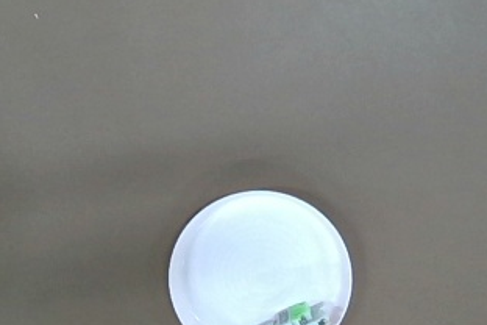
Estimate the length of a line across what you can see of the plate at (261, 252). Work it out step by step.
Actual size ≈ 18.3 cm
Edges: (169, 278), (350, 278)
Apparent size = 350 - 169 = 181 px
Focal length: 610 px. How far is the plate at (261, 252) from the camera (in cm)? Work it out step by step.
Depth = focal length * actual size / apparent size = 610 * 18.3 / 181 = 61.7 cm
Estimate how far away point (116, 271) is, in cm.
62.4
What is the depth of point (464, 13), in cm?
58.6
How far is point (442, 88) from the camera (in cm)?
59.6
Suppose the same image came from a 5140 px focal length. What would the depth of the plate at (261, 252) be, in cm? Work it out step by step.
Depth = focal length * actual size / apparent size = 5140 * 18.3 / 181 = 519.7 cm
